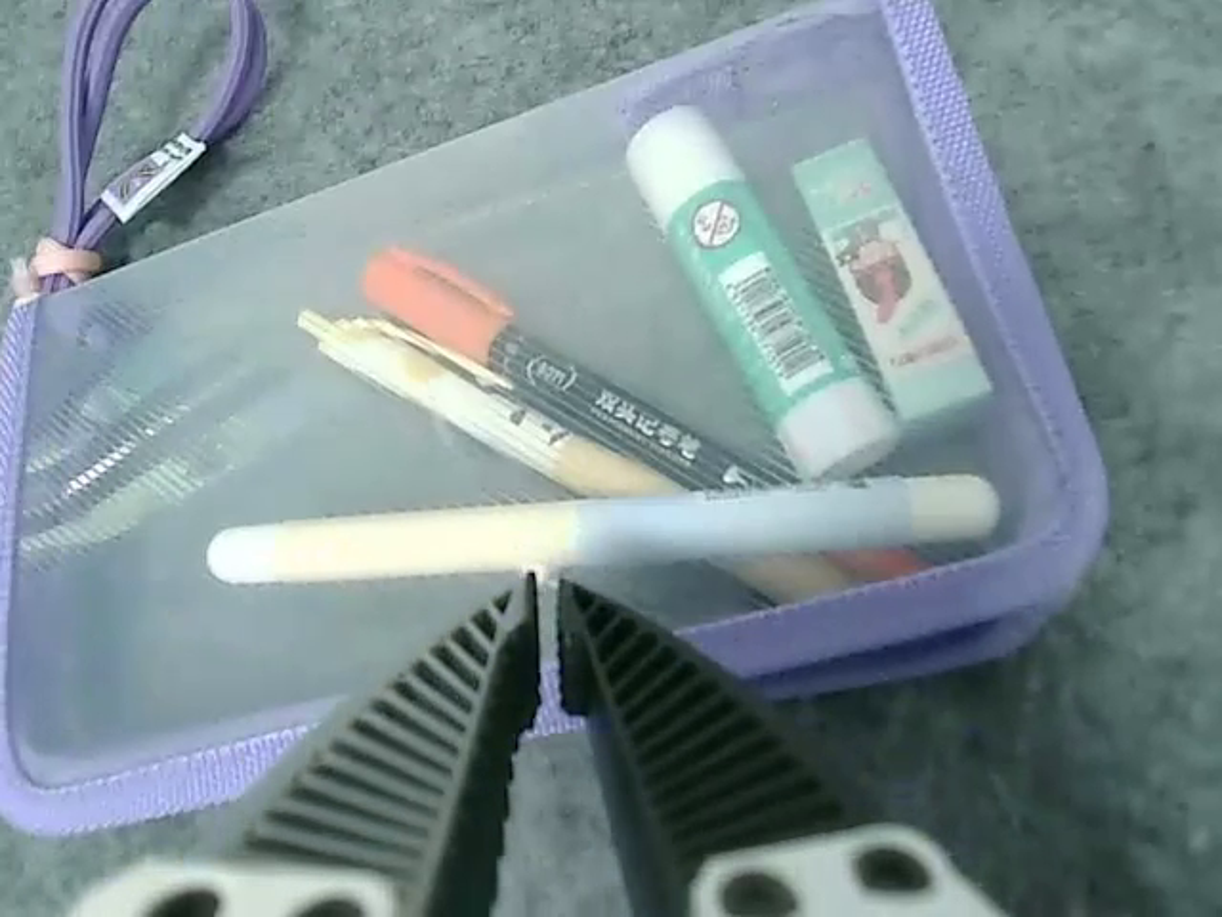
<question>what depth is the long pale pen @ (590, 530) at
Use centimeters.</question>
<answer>14.5</answer>
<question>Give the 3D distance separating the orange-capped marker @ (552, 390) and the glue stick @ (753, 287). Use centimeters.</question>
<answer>4.7</answer>
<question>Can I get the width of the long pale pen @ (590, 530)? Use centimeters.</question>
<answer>1.1</answer>
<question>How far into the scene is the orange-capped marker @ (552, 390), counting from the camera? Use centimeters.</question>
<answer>18.4</answer>
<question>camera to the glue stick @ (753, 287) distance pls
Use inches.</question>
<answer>6.6</answer>
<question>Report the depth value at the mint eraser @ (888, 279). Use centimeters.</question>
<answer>16.8</answer>
